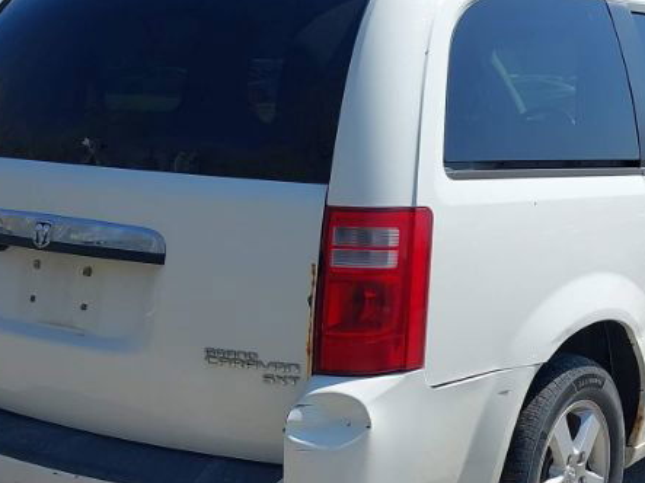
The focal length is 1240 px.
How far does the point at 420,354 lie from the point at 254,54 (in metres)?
0.93

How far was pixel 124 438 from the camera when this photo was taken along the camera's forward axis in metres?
3.51

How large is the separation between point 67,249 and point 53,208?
14cm

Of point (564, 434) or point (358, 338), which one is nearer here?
point (358, 338)

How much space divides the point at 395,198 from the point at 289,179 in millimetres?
282

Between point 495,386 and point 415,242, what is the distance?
0.53 m

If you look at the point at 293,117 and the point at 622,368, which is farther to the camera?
the point at 622,368

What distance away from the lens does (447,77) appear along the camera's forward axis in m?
3.43

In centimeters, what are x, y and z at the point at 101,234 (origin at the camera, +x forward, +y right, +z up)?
(346, -59, 2)

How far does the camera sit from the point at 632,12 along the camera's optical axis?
4396 mm

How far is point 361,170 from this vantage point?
3.18 m

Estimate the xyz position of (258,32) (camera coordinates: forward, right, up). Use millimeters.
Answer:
(3446, -170, 569)

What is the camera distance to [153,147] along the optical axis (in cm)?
347

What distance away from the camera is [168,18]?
142 inches

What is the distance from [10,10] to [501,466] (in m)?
2.14

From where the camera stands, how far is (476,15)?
3.63 meters

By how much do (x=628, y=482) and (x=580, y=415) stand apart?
124 centimetres

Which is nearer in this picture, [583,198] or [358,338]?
[358,338]

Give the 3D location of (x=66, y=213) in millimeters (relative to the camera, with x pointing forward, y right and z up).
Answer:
(3554, -702, 77)

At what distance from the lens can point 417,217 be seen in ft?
10.5

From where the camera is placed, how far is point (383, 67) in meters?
3.28
